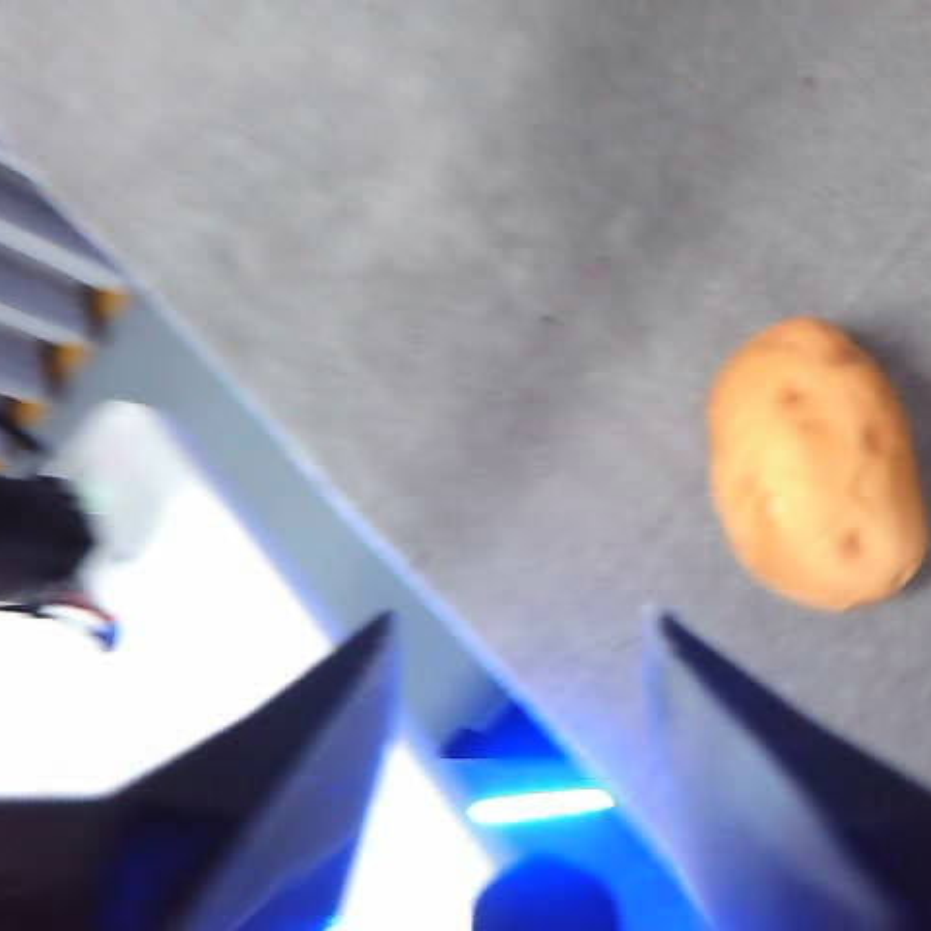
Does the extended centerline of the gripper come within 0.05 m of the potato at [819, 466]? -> Nope.
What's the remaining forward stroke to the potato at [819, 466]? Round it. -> 13 cm.
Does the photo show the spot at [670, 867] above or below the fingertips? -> Below.
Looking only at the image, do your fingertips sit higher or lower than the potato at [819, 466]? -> Lower.
